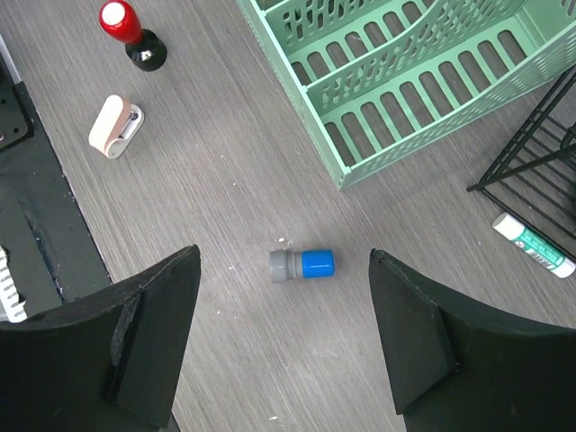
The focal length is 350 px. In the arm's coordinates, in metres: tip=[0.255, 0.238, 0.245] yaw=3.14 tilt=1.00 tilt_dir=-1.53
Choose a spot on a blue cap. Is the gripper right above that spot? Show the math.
Blue cap: pixel (317, 261)
Spot straight below the gripper: (300, 259)
Gap right in the picture ≈ 0.017 m
Gap up in the picture ≈ -0.002 m
Picture right, in the arm's axes = (cos(yaw), sin(yaw)) = (cos(3.14), sin(3.14)) = (-1.000, 0.002)
Picture up, in the arm's axes = (-sin(yaw), cos(yaw)) = (-0.002, -1.000)
Move = gap right × picture right + gap up × picture up = 0.017 × (-1.000, 0.002) + (-0.002) × (-0.002, -1.000) = (-0.017, 0.002) m
Target = tip + move = (0.255, 0.238) + (-0.017, 0.002) = (0.238, 0.240) m
Length of the move = √((-0.017)² + 0.002²) = 0.017 m
Lined up (within 0.02 m)? 0.017 < 0.02, so yes
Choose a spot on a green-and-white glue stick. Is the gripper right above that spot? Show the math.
Green-and-white glue stick: pixel (507, 225)
Spot straight below the gripper: (300, 259)
Gap right in the picture ≈ 0.203 m
Gap up in the picture ≈ 0.034 m
Picture right, in the arm's axes = (cos(yaw), sin(yaw)) = (cos(3.14), sin(3.14)) = (-1.000, 0.002)
Picture up, in the arm's axes = (-sin(yaw), cos(yaw)) = (-0.002, -1.000)
Move = gap right × picture right + gap up × picture up = 0.203 × (-1.000, 0.002) + 0.034 × (-0.002, -1.000) = (-0.203, -0.034) m
Target = tip + move = (0.255, 0.238) + (-0.203, -0.034) = (0.052, 0.204) m
Length of the move = √((-0.203)² + (-0.034)²) = 0.206 m
Lined up (within 0.02 m)? 0.206 ≥ 0.02, so no
